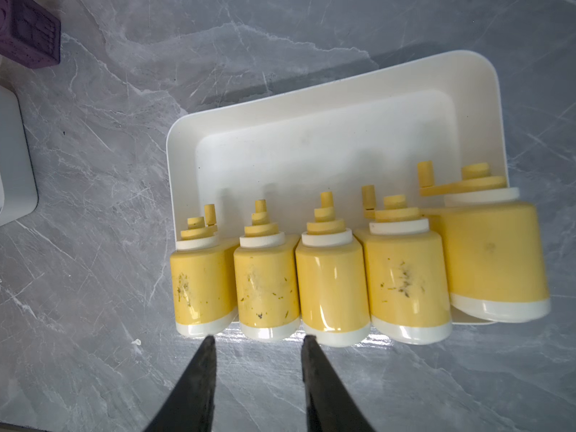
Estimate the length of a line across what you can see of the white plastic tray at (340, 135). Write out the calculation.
Physical size ≈ 27.1 cm
Opposite edges: (171, 195), (501, 116)
Size in the image = √((501 − 171)² + (195 − 116)²) = 339 px
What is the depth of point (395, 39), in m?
0.224
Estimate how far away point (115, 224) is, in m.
0.309
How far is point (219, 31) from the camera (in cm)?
27.0
